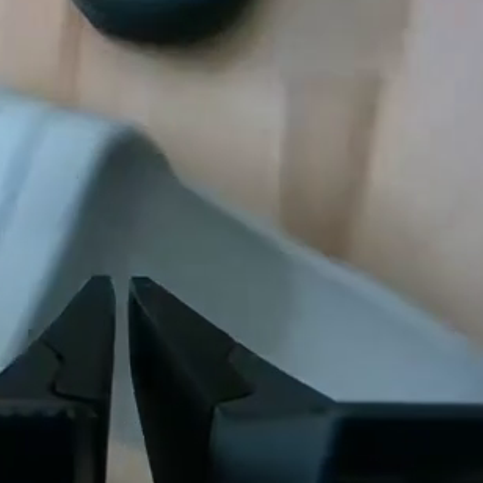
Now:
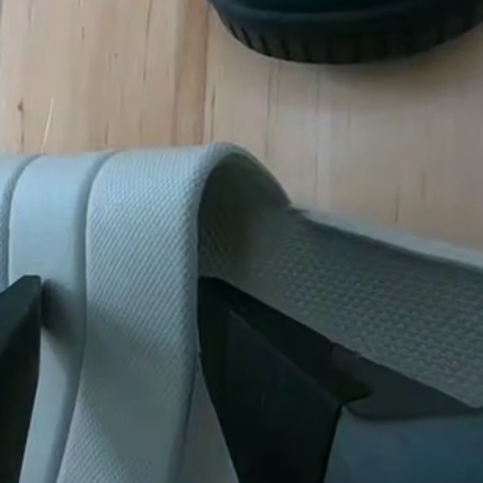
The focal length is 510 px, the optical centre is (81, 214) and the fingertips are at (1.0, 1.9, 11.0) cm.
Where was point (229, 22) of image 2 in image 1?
[88, 18]
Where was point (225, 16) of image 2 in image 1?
[84, 13]
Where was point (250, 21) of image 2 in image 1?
[98, 19]
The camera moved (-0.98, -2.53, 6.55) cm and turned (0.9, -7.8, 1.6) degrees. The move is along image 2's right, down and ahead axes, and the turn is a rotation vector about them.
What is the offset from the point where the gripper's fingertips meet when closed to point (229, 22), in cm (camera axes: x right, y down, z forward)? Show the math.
Same point in image 1: (88, 18)
Lens distortion: small
With the camera's turn undone = (88, 18) rotated by (-0.9, 7.8, -1.6) degrees = (152, 24)
Parallax in x = 152 - 229 = -77 px
Pixels from centre = 152 - 81 = 71 px
Depth = (focal length * move right - pixels from centre * move ahead) / parallax = (510 * (-0.98) - 71 * 6.55) / (-77) = (-499.8 - 465.05) / (-77) = -964.85 / (-77) = 12.5 cm
Right of the camera = (x - centre x) * depth / focal length = (229 - 81) * 12.5 / 510 = 3.6 cm
Down from the camera = (y - centre y) * depth / focal length = (22 - 214) * 12.5 / 510 = -4.7 cm
From the fingertips = (right, down, depth) - fingertips = (3.6, -4.7, 12.5) - (1.0, 1.9, 11.0) = (2.6, -6.6, 1.5) cm
Between the fingers? no
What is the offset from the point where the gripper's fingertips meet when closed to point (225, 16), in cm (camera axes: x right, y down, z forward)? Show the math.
Same point in image 1: (84, 13)
Lens distortion: small
With the camera's turn undone = (84, 13) rotated by (-0.9, 7.8, -1.6) degrees = (148, 19)
Parallax in x = 148 - 225 = -77 px
Pixels from centre = 148 - 81 = 67 px
Depth = (focal length * move right - pixels from centre * move ahead) / parallax = (510 * (-0.98) - 67 * 6.55) / (-77) = (-499.8 - 438.85) / (-77) = -938.65 / (-77) = 12.2 cm
Right of the camera = (x - centre x) * depth / focal length = (225 - 81) * 12.2 / 510 = 3.4 cm
Down from the camera = (y - centre y) * depth / focal length = (16 - 214) * 12.2 / 510 = -4.7 cm
From the fingertips = (right, down, depth) - fingertips = (3.4, -4.7, 12.2) - (1.0, 1.9, 11.0) = (2.4, -6.6, 1.2) cm
Between the fingers? no
